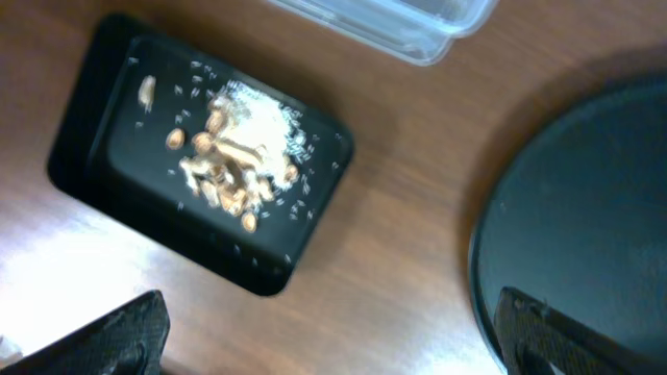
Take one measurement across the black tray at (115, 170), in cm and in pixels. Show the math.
True span ≈ 27.4 cm
Edges: (74, 92), (318, 219)
Span in the image = sqrt((318 - 74)^2 + (219 - 92)^2) = 275 px
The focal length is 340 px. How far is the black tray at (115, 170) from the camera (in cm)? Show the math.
Distance from the camera = focal length * true span / span in the image = 340 * 27.4 / 275 = 33.9 cm
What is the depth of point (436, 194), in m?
0.345
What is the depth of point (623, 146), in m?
0.321
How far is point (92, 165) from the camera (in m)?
0.372
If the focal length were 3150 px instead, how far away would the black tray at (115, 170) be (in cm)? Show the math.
Distance from the camera = focal length * true span / span in the image = 3150 * 27.4 / 275 = 313.9 cm
